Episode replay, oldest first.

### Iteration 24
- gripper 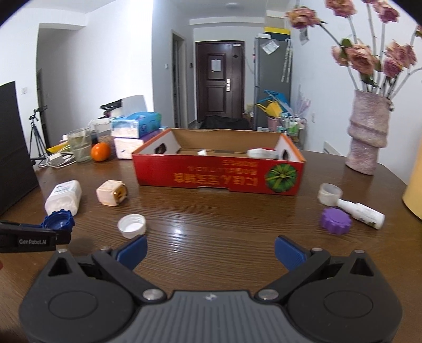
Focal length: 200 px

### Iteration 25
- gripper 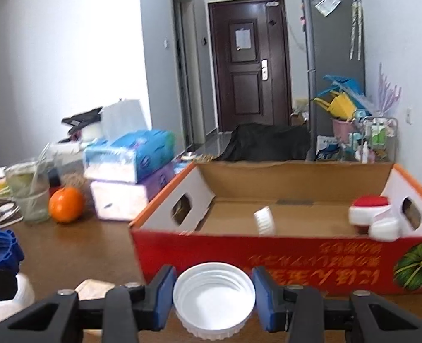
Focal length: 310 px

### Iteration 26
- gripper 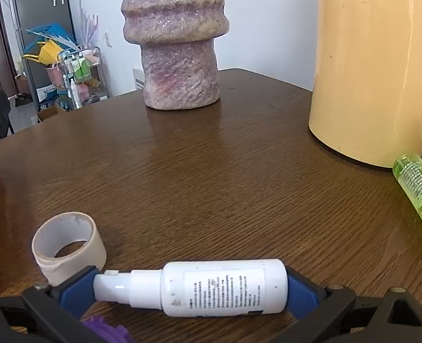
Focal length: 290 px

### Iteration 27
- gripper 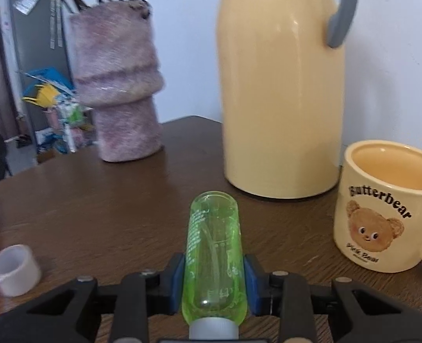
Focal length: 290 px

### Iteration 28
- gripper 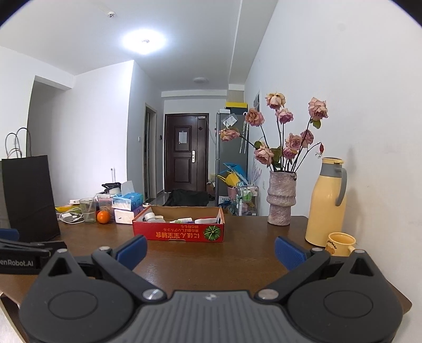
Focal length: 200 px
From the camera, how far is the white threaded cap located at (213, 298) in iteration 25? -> Its depth is about 4.9 inches.
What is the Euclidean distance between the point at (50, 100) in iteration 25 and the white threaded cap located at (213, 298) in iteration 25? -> My estimate is 136.3 inches.
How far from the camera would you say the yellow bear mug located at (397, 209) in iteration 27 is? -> It's 6.6 inches away.
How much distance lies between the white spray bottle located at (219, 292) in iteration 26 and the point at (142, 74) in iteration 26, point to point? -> Estimated: 48.9 inches.
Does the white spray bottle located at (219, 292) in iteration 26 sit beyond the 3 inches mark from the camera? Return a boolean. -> True
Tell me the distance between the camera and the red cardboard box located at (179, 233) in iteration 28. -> 26.2 inches.
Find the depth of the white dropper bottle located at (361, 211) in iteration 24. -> Maybe 10.5 inches.
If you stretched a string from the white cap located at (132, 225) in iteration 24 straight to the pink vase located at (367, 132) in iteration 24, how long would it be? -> It's about 23.6 inches.
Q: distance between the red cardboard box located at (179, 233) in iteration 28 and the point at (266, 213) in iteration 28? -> Looks like 61.9 inches.
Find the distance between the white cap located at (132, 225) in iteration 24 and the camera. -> The camera is 10.3 inches from the white cap located at (132, 225) in iteration 24.
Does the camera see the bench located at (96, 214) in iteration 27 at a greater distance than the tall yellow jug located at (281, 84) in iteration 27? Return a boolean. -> True
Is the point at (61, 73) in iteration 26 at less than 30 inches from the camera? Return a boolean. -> False
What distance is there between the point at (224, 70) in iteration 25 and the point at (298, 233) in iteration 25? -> 178.3 inches
